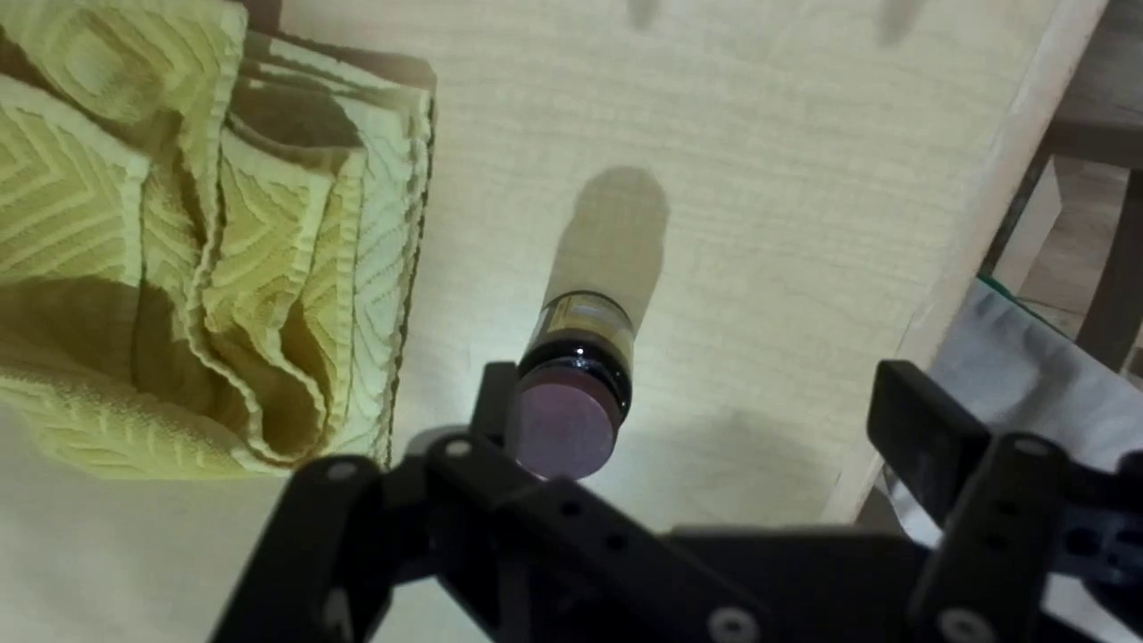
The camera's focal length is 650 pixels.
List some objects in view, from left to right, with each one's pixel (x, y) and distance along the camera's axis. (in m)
1. yellow towel: [237, 308]; 0.291 m
2. dark bottle: [574, 396]; 0.219 m
3. gray cloth: [1012, 371]; 0.385 m

